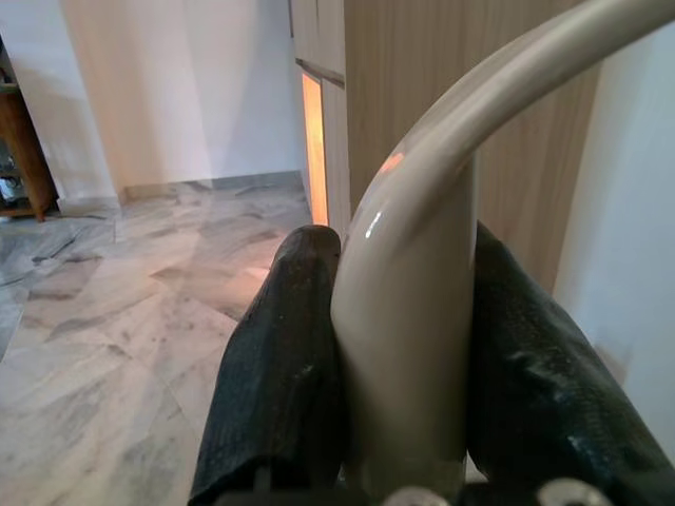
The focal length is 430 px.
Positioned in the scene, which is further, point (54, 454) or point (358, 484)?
point (54, 454)

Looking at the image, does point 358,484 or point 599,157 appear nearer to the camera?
point 358,484

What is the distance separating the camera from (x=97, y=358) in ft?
4.231

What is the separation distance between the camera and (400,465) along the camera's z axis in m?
0.064

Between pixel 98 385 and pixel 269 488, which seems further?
pixel 98 385

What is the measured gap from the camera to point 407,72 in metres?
0.692

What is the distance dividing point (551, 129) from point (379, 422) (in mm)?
840

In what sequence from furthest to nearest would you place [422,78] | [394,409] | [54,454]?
[54,454], [422,78], [394,409]

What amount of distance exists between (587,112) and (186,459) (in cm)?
109.1

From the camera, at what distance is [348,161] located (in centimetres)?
76.0

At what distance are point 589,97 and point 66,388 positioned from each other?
143.3 centimetres

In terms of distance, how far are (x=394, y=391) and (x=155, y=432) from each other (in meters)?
1.154

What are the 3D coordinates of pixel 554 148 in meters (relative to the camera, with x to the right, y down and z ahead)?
(0.402, -0.190, 0.785)

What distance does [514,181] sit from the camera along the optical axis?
0.804m

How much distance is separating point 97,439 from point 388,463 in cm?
120.4

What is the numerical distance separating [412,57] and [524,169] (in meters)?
0.301

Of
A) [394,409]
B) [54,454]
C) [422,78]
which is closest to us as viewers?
[394,409]

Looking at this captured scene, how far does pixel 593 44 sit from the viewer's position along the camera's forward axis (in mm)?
68

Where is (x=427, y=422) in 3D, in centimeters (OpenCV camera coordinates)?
(1.4, 2.6, 6.4)

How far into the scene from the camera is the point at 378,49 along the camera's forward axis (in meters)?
0.674

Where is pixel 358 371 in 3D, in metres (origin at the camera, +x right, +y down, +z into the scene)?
(0.003, 0.018, 0.063)

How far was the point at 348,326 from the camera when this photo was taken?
62 mm

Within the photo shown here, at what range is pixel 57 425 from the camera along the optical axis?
1.072 metres
